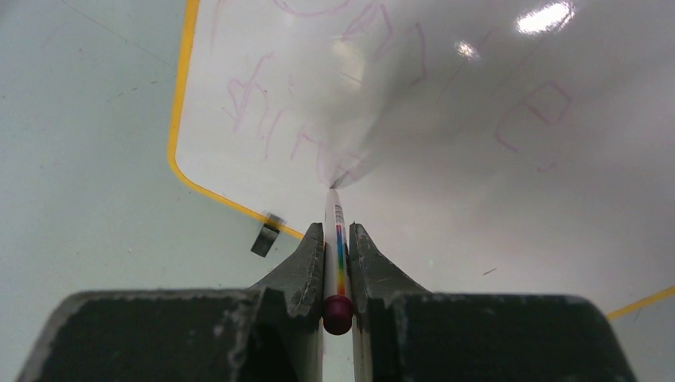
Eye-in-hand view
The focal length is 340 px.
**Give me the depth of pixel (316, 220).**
0.257m

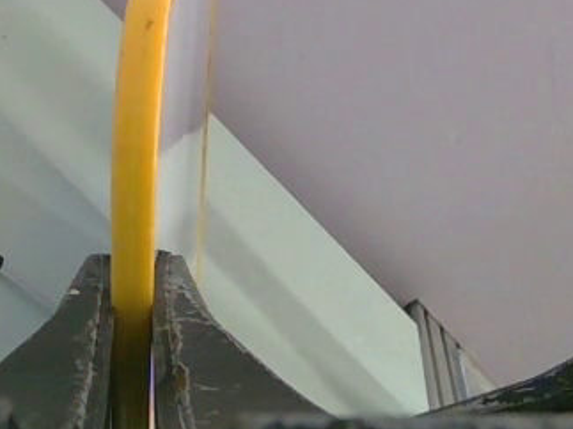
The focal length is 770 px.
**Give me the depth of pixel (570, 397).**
0.244m

